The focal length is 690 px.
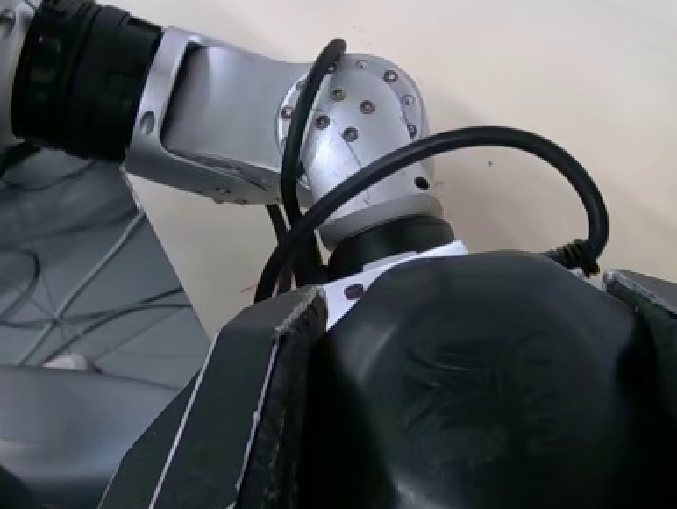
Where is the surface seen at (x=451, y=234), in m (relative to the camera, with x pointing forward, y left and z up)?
(0.252, -0.042, 0.007)

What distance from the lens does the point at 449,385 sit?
7.5cm

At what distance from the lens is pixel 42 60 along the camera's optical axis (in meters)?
0.251

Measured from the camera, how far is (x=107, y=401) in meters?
0.457

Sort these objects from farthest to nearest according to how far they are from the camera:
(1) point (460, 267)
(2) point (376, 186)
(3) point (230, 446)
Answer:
(2) point (376, 186)
(1) point (460, 267)
(3) point (230, 446)

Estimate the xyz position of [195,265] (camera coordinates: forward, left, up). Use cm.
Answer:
(35.9, 7.2, -0.6)

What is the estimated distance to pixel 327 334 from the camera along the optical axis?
0.291 feet

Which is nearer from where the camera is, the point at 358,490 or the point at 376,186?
the point at 358,490

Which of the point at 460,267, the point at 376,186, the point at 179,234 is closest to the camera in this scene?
the point at 460,267

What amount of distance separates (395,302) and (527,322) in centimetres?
1.6

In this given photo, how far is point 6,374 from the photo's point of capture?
1.406 feet

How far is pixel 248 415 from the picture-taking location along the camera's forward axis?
67 millimetres

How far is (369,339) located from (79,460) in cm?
38.5

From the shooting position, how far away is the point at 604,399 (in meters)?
0.073

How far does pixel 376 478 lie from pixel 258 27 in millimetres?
450

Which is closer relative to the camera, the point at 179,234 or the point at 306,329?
the point at 306,329

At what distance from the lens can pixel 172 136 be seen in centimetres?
26.5

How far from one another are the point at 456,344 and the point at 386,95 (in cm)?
19.1

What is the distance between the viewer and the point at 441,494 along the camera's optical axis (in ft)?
0.229

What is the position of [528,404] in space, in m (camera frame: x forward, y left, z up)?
(0.073, -0.020, -0.016)

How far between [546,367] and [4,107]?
23.5 centimetres

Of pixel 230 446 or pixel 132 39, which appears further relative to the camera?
pixel 132 39
